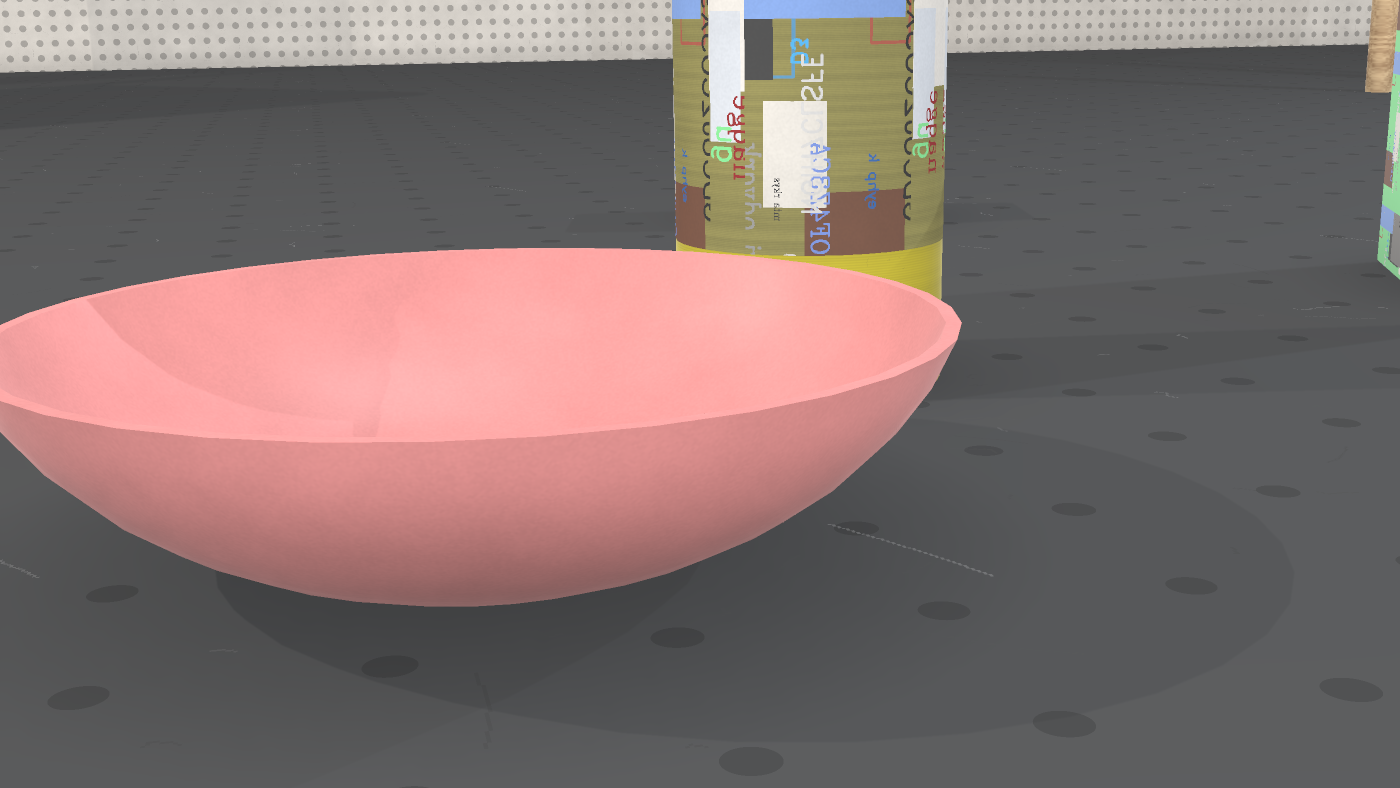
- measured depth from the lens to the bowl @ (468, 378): 15.8 inches.
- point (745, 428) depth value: 9.8 inches.
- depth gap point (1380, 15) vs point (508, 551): 60.0 inches.
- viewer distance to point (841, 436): 10.6 inches.
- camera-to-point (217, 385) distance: 14.6 inches.
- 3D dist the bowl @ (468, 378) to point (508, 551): 6.0 inches.
